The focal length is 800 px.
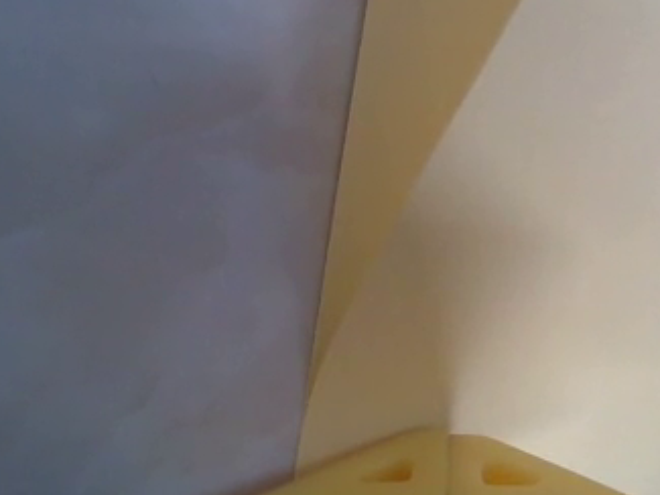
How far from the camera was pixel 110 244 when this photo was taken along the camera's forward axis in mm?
65

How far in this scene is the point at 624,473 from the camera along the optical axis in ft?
0.415

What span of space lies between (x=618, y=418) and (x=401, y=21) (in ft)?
0.248

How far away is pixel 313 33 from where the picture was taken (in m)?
0.069

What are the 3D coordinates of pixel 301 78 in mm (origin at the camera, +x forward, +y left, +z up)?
(70, 2, 15)

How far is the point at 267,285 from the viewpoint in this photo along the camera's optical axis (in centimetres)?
7.5

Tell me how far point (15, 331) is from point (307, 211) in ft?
0.085

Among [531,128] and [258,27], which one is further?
[531,128]

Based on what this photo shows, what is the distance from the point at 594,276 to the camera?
10.2 centimetres

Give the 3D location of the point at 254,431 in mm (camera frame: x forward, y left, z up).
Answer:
(79, 7, -17)

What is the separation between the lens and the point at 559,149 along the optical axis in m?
0.090

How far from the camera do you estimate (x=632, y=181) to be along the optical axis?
9.8 cm

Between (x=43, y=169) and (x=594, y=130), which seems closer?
(x=43, y=169)

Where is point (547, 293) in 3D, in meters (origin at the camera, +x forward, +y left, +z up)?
(0.098, -0.027, -0.006)

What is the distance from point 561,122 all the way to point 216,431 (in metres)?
0.049

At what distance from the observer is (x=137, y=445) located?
72 millimetres

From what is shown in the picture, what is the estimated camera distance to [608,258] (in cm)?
10.2

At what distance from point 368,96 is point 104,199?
0.084 feet

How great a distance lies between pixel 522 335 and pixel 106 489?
0.166ft

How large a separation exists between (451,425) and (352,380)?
0.062ft
